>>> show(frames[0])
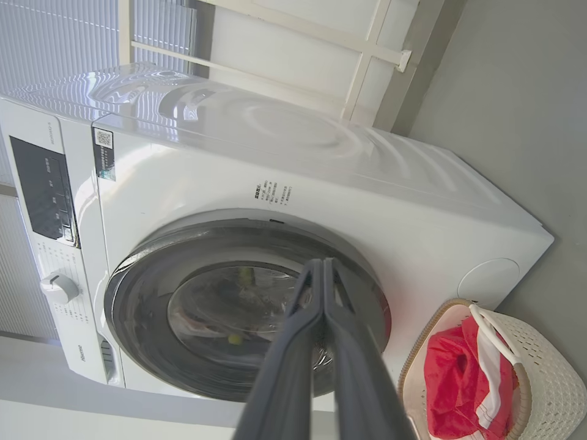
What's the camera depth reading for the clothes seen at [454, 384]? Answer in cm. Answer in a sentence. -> The image puts the clothes seen at [454, 384] at a depth of 42.4 centimeters.
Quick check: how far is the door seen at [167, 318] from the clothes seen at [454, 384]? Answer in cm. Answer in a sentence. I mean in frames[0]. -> Between the door seen at [167, 318] and the clothes seen at [454, 384], the distance is 46.6 centimeters.
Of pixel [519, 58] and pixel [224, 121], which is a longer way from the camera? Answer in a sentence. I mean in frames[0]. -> Given pixel [519, 58] and pixel [224, 121], the farther one from the lens is pixel [519, 58].
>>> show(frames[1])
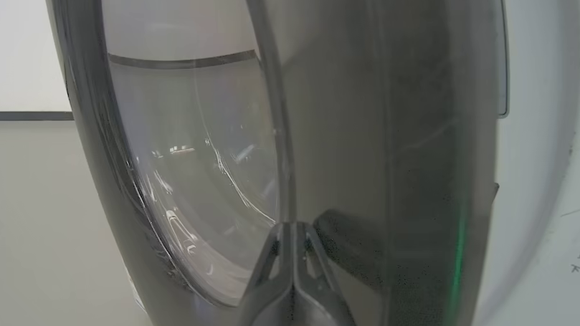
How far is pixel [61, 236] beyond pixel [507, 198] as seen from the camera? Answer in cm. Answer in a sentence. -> Subtracting the depth of pixel [507, 198] from that of pixel [61, 236] gives 65.1 centimeters.
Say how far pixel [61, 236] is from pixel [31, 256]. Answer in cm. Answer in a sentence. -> Pixel [31, 256] lies at a distance from pixel [61, 236] of about 7.9 centimeters.
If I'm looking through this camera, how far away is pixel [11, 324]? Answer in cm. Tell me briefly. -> Pixel [11, 324] has a depth from the camera of 57.6 centimeters.
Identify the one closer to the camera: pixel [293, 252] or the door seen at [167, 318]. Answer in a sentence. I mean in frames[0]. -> Depth-wise, of pixel [293, 252] and the door seen at [167, 318], the nearer is pixel [293, 252].
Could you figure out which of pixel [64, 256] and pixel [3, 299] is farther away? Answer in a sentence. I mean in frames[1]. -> In terms of distance to the camera, between pixel [64, 256] and pixel [3, 299] the larger belongs to pixel [64, 256].
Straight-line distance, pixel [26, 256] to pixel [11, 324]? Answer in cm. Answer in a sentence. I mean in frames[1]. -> The segment joining pixel [26, 256] and pixel [11, 324] has a length of 19.1 centimeters.
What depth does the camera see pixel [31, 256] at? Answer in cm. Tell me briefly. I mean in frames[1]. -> The z-distance from the camera to pixel [31, 256] is 72.9 centimeters.
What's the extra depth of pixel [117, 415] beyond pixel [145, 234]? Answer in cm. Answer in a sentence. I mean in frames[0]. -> The additional distance from the camera to pixel [117, 415], beyond pixel [145, 234], is 110.2 centimeters.
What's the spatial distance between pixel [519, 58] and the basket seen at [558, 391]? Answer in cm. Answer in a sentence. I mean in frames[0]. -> The distance of pixel [519, 58] from the basket seen at [558, 391] is about 64.6 centimeters.
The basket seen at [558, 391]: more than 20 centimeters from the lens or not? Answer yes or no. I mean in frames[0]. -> yes
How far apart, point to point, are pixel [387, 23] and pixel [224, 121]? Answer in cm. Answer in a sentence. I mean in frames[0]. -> The direct distance between pixel [387, 23] and pixel [224, 121] works out to 82.5 centimeters.
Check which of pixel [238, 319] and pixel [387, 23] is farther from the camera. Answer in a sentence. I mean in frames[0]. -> Of pixel [238, 319] and pixel [387, 23], the camera is farther from pixel [387, 23].
